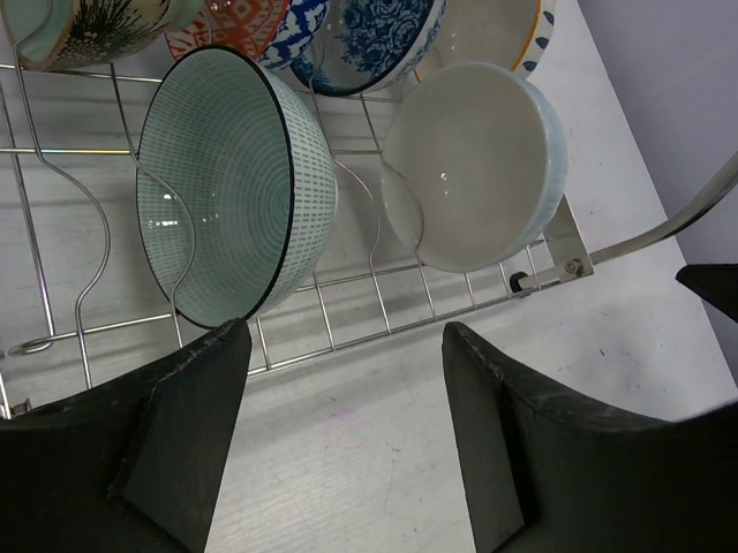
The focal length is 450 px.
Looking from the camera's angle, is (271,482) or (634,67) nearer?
(271,482)

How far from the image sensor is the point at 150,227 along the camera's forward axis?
0.21 metres

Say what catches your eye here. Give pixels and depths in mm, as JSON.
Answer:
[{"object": "white bowl", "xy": [473, 167], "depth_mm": 275}, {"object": "mint-green bowl", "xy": [231, 196], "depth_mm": 207}]

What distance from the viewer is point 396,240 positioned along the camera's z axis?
0.35 m

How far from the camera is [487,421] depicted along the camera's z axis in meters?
0.10

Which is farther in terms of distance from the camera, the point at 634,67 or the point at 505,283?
the point at 634,67

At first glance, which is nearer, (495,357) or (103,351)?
(495,357)

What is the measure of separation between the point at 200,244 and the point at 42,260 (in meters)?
0.08

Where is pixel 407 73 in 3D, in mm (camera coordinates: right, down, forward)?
(28, -123, 266)

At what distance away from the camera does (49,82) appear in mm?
245

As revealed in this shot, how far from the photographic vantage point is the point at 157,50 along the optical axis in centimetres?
28.3

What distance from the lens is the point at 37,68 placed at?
17.9 centimetres

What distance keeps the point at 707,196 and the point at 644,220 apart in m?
0.34

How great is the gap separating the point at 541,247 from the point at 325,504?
0.32 metres

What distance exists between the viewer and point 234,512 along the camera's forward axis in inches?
9.37

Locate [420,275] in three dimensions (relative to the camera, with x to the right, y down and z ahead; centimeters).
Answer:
(4.7, -0.4, 35.2)

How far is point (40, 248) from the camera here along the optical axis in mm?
223

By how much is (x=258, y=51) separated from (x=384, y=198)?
0.13 meters
